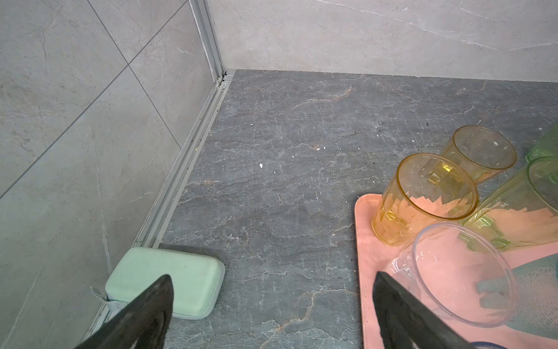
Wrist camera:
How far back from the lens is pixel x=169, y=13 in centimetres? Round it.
44 centimeters
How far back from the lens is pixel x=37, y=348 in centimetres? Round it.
28 centimeters
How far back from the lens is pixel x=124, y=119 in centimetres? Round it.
36 centimeters
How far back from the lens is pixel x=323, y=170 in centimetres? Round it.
43 centimeters
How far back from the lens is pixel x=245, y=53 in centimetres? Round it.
62 centimeters
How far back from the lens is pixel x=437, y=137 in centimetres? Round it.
46 centimeters
